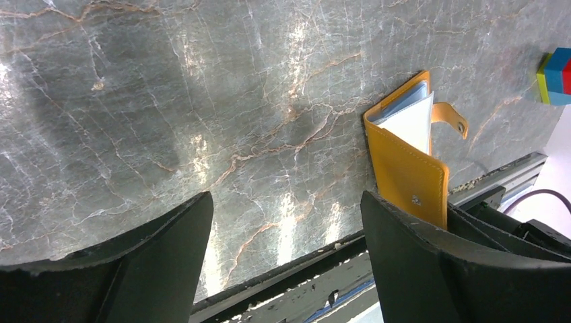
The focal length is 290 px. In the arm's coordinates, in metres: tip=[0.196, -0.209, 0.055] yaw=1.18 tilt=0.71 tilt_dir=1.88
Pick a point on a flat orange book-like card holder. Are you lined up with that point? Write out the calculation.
Flat orange book-like card holder: at (405, 168)
Spot straight below the gripper: (244, 164)
Error right in the picture ≈ 0.108 m
Error up in the picture ≈ -0.015 m
Picture right, in the arm's axes = (cos(yaw), sin(yaw)) = (cos(1.18), sin(1.18)) = (0.381, 0.925)
Picture up, in the arm's axes = (-sin(yaw), cos(yaw)) = (-0.925, 0.381)
Move = error right × picture right + error up × picture up = 0.108 × (0.381, 0.925) + (-0.015) × (-0.925, 0.381) = (0.055, 0.094) m
Target = tip + move = (0.196, -0.209) + (0.055, 0.094) = (0.251, -0.115) m
Distance to move = √(0.055² + 0.094²) = 0.109 m
Lined up (within 0.02 m)? 0.109 ≥ 0.02, so no
